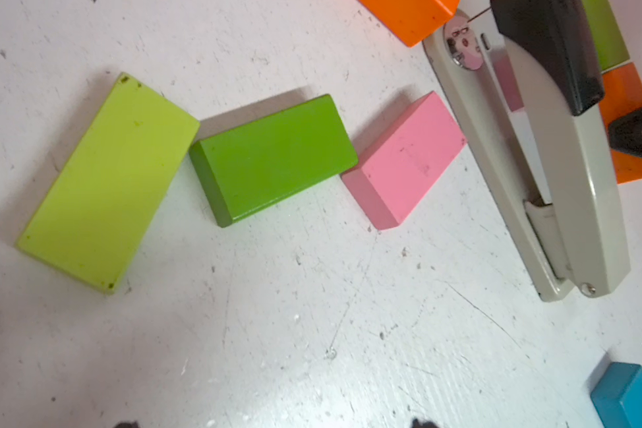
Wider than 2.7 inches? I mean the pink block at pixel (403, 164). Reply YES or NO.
NO

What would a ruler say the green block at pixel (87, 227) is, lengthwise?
Probably 2 inches.

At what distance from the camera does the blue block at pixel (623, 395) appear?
9 inches, roughly.

